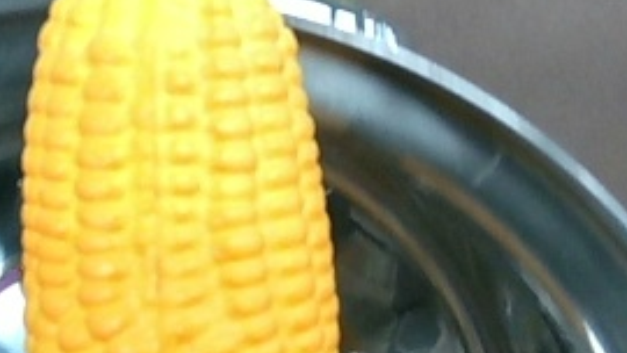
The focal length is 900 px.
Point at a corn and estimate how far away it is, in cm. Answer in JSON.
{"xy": [182, 305], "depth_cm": 11.6}
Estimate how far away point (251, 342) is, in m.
0.118
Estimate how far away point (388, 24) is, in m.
0.287
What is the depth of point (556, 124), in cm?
29.0
